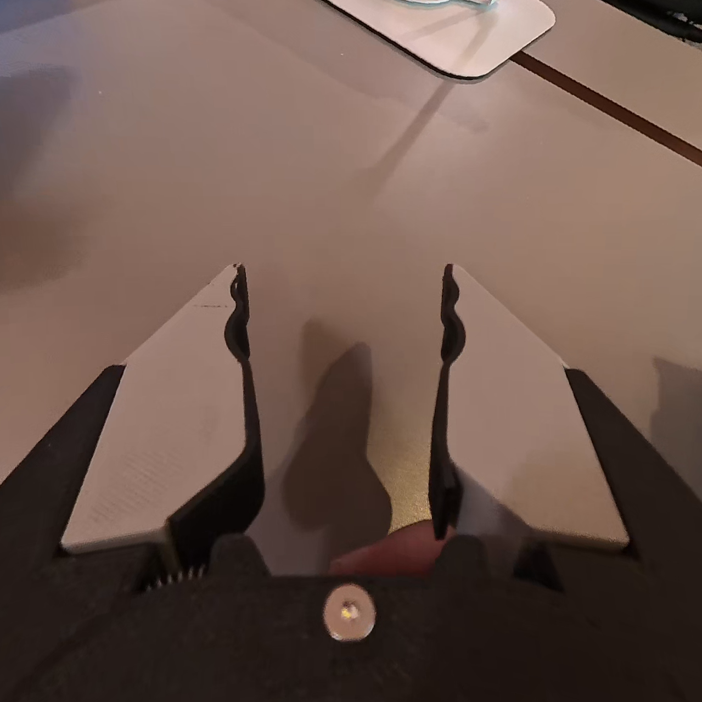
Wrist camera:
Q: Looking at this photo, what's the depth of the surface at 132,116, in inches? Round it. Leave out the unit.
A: 9
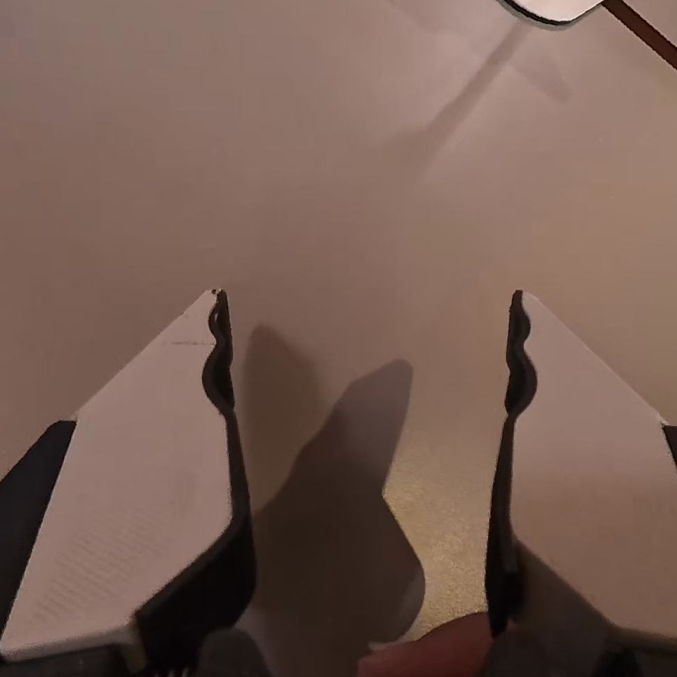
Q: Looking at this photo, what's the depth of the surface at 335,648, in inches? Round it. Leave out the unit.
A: 6
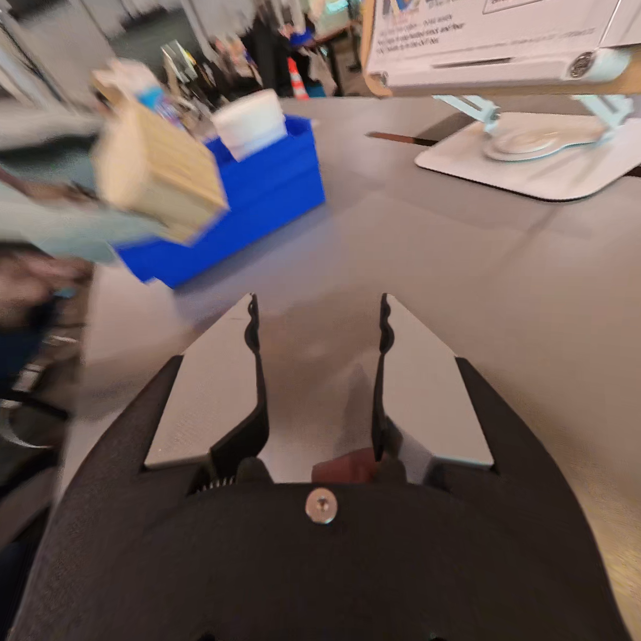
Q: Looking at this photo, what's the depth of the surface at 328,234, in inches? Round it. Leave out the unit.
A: 14
